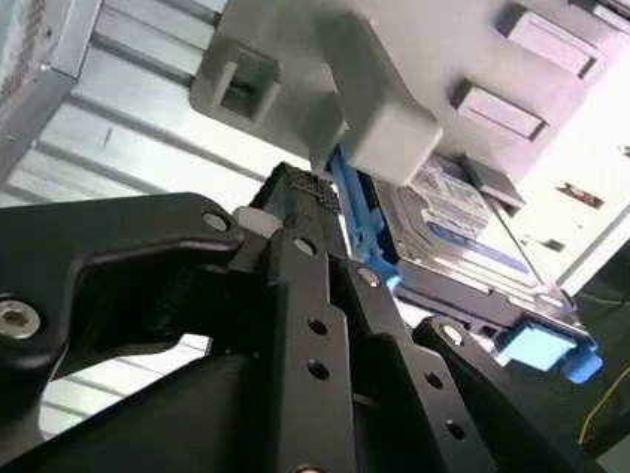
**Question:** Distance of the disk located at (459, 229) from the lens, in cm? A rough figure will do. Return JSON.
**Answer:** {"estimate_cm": 29}

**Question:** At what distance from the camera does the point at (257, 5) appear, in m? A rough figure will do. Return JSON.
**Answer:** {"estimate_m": 0.32}

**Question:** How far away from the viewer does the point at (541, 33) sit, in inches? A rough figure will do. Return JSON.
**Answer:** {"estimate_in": 13}

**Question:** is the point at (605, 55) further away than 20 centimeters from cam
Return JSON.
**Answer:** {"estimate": true}

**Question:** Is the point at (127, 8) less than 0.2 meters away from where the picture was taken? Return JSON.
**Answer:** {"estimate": false}

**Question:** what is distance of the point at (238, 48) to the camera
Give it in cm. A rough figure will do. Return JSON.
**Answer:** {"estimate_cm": 33}

